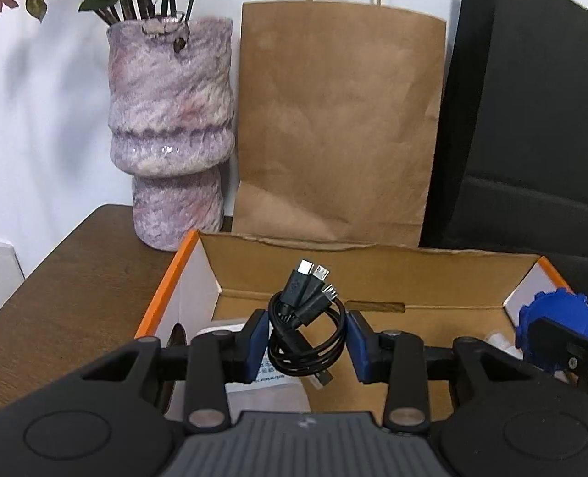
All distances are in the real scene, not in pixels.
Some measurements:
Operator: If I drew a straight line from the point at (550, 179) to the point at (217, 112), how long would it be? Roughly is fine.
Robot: 33 centimeters
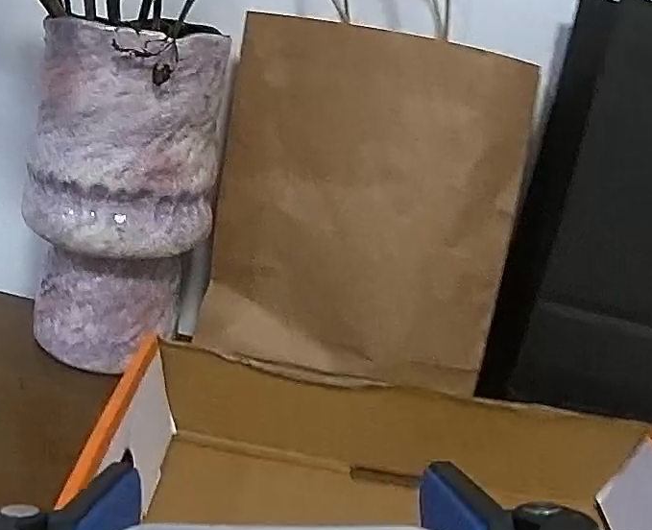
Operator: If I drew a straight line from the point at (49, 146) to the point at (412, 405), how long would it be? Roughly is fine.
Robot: 28 centimeters
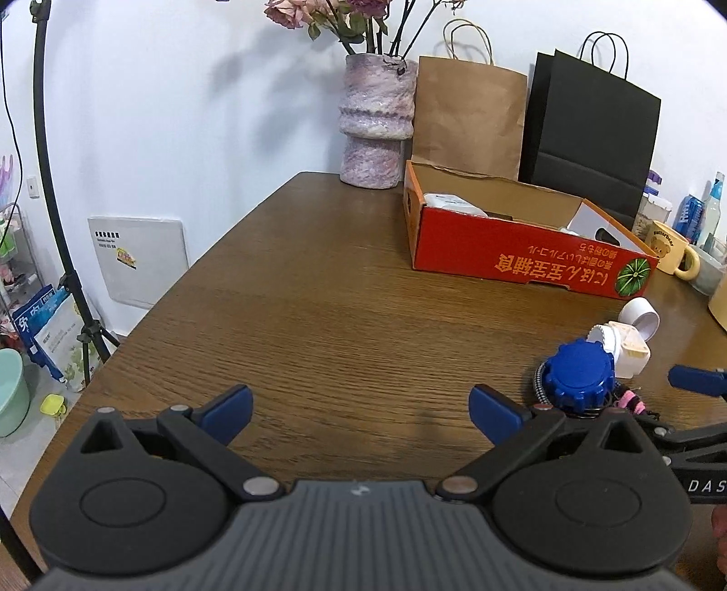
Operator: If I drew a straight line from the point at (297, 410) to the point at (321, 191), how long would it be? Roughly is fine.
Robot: 43 centimeters
